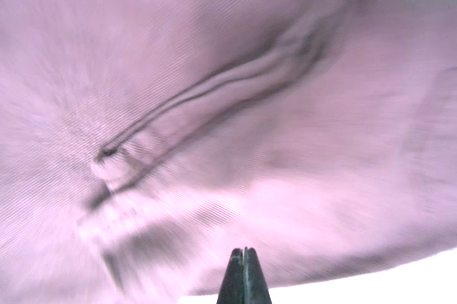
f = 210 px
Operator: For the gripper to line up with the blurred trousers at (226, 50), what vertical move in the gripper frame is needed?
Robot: 2.9 inches up
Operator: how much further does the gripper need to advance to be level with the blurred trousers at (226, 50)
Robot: approx. 3.4 inches
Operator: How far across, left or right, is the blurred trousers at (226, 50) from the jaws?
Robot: 0.3 inches to the left
